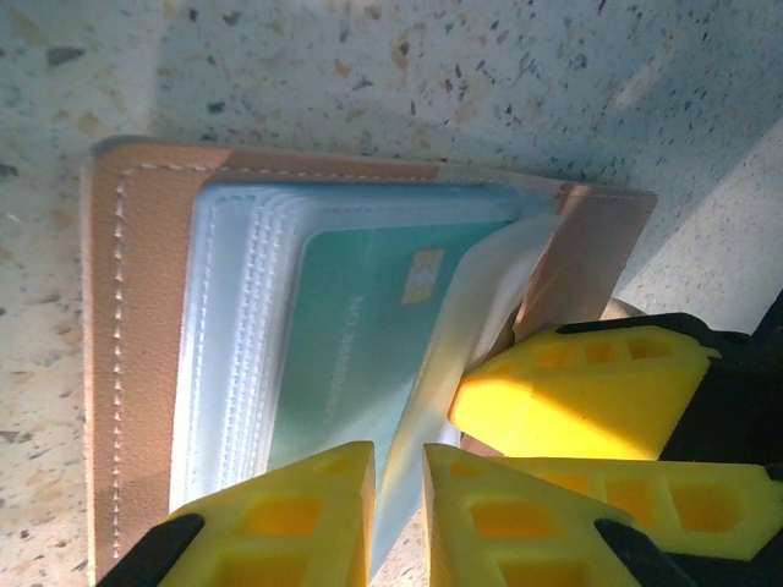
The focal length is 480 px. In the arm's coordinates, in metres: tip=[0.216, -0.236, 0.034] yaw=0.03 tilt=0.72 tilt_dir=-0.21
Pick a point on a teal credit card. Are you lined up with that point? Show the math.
Teal credit card: pixel (355, 355)
Going straight down, the gripper lands at: (363, 431)
Gap right in the picture ≈ 0.000 m
Gap up in the picture ≈ 0.023 m
Picture right, in the arm's axes = (cos(yaw), sin(yaw)) = (cos(0.03), sin(0.03)) = (1.000, 0.030)
Picture up, in the arm's axes = (-sin(yaw), cos(yaw)) = (-0.030, 1.000)
Move = gap right × picture right + gap up × picture up = 0.000 × (1.000, 0.030) + 0.023 × (-0.030, 1.000) = (-0.001, 0.023) m
Target = tip + move = (0.216, -0.236) + (-0.001, 0.023) = (0.215, -0.213) m
Length of the move = √((-0.001)² + 0.023²) = 0.023 m
Lined up (within 0.02 m)? 0.023 ≥ 0.02, so no
